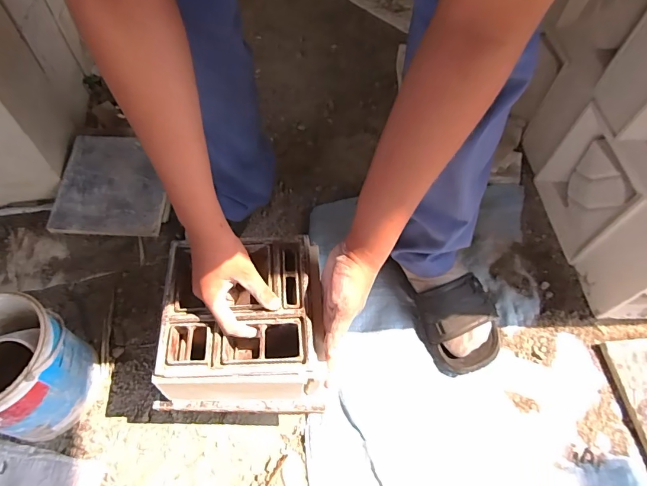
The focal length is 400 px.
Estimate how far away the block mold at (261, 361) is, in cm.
55.9
